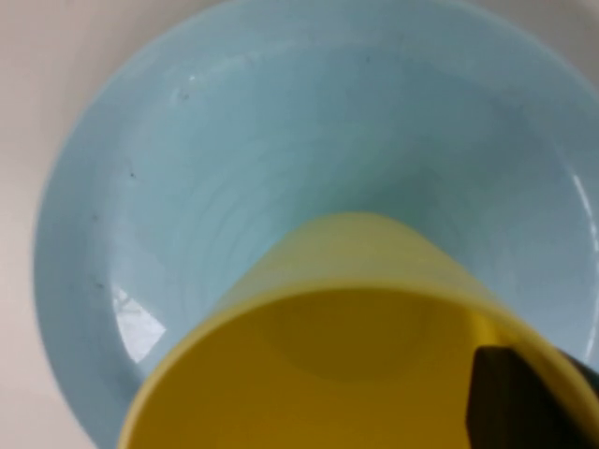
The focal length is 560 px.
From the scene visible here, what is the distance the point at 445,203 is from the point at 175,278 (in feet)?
0.31

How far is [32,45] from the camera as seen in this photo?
0.600 feet

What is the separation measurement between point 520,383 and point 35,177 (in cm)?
16.9

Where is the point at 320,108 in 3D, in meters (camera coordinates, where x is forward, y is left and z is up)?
(0.175, -0.009, 0.038)

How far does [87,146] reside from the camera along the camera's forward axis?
7.46 inches

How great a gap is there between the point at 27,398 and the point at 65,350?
0.03m

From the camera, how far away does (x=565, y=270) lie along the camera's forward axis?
18.1 centimetres

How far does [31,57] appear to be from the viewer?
0.604ft

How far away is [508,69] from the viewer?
16.5 centimetres

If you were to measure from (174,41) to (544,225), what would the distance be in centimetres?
12.8

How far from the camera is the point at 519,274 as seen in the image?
184mm

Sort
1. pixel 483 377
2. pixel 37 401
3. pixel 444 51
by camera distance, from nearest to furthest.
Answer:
pixel 483 377 → pixel 444 51 → pixel 37 401

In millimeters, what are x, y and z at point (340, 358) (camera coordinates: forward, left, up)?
(202, -17, -46)

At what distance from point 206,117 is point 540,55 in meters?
0.10

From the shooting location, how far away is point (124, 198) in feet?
0.64

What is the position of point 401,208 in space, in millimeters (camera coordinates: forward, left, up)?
(182, -35, 7)

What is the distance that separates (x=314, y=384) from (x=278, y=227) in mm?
58

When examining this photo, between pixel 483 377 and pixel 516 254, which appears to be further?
pixel 516 254

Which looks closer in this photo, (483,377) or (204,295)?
(483,377)

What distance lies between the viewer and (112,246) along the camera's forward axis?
20.1cm

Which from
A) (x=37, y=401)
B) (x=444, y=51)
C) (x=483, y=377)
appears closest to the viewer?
(x=483, y=377)

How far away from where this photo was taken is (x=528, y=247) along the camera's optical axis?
0.18m

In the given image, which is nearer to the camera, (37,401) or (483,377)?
(483,377)
